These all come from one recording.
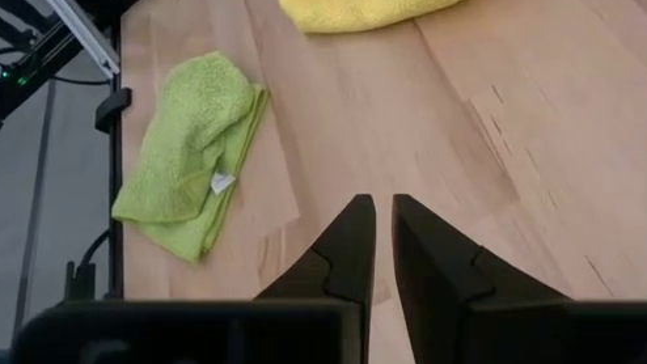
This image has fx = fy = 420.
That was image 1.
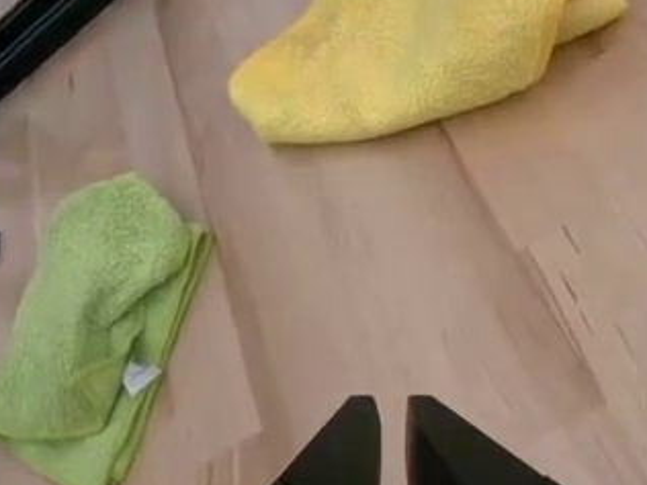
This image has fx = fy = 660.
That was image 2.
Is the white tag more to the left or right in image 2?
left
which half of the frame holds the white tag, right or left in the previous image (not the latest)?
left
